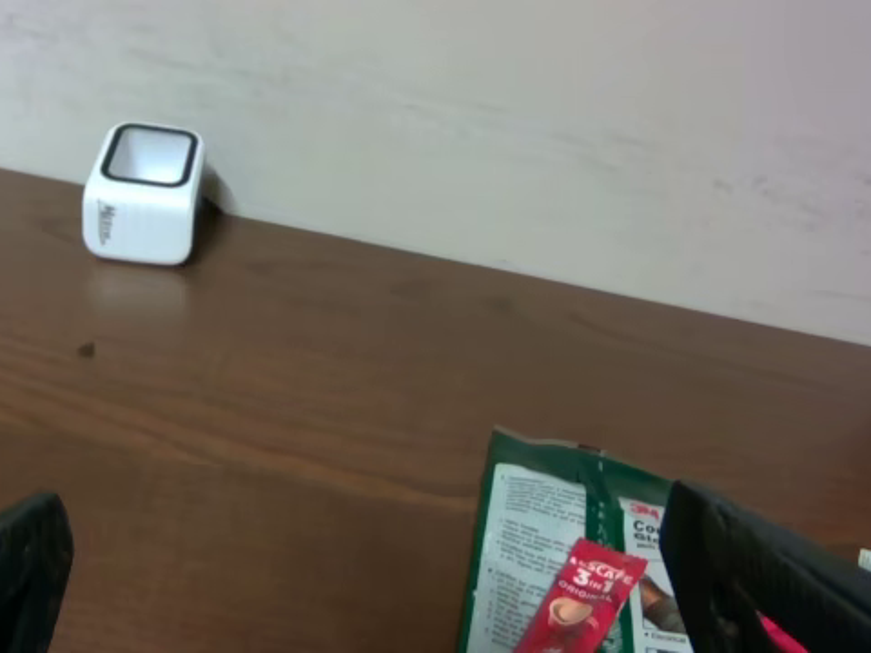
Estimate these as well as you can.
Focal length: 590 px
### Grasp planning: width of the white barcode scanner? [centimetres]
8.7 centimeters

### I need to know which is nearer the camera, the packet at (597, 579) or the package at (565, 496).
The packet

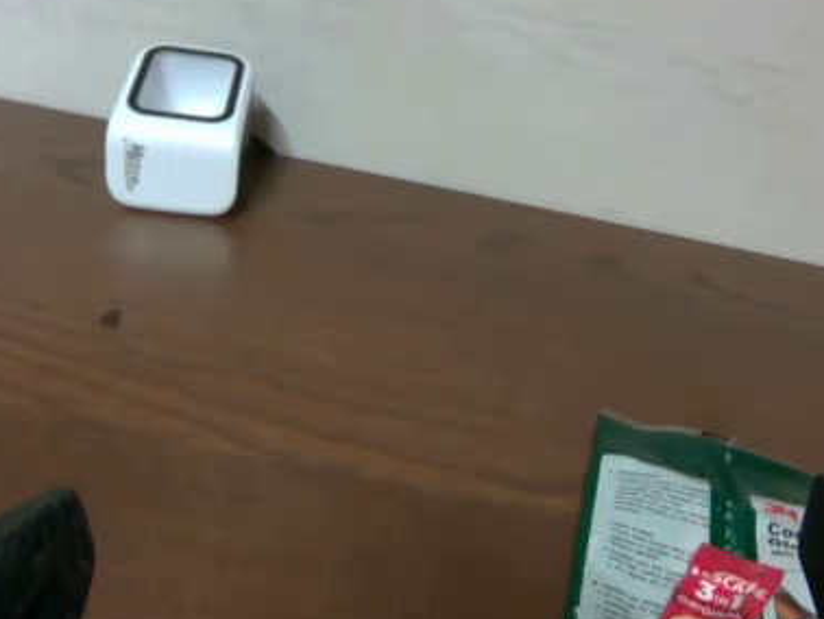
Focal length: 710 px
### I need to know which is nearer the camera, the white barcode scanner or the packet at (724, 593).
The packet

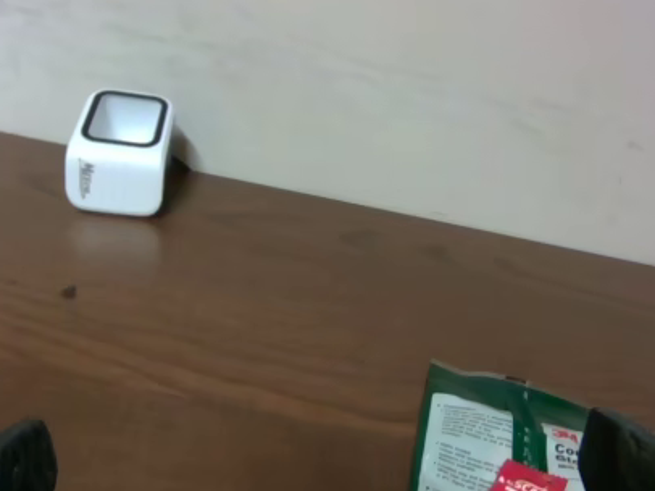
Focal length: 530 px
### I need to know which is nearer the camera, the package at (494, 422) or the white barcode scanner.
The package

